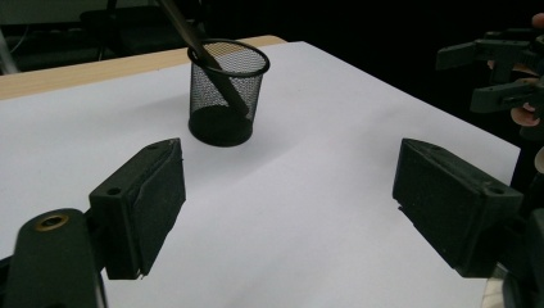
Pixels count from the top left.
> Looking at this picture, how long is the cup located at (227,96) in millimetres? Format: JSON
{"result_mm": 127}
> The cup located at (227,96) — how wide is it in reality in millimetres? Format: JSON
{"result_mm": 76}
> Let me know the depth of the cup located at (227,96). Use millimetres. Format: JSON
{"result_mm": 295}
